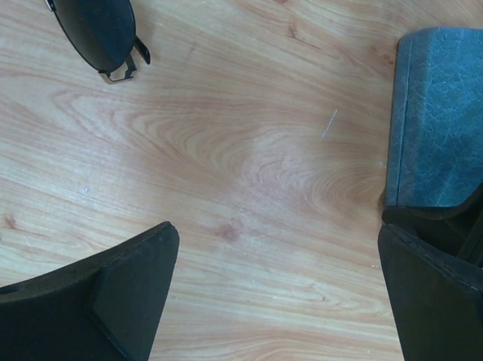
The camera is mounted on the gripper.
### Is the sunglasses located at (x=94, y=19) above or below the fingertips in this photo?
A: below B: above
B

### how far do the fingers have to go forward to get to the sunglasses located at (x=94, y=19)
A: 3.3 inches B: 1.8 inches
A

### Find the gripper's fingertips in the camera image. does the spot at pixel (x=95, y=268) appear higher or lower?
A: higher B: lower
B

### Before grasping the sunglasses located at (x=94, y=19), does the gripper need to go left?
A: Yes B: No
A

